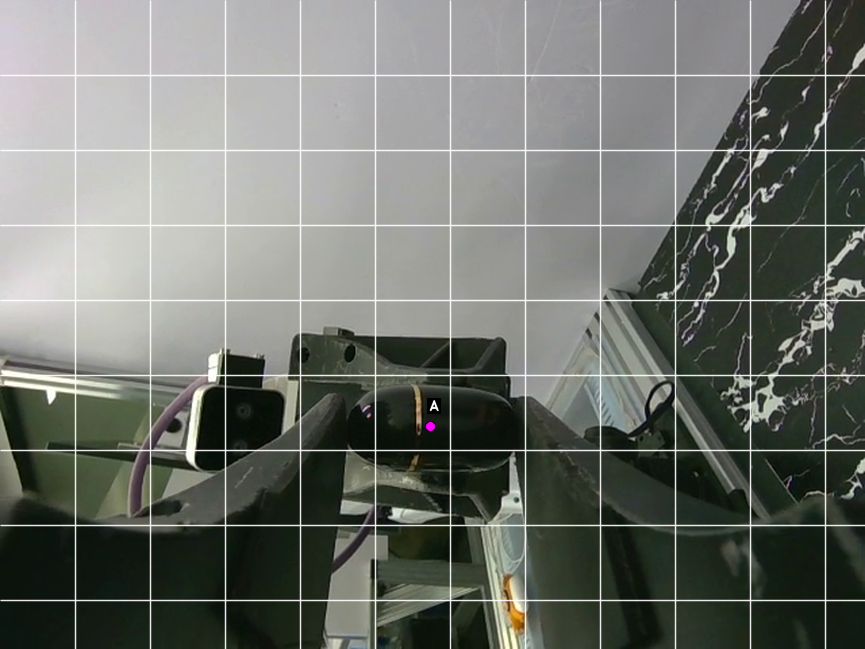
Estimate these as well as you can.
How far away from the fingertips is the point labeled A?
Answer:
~21 mm.
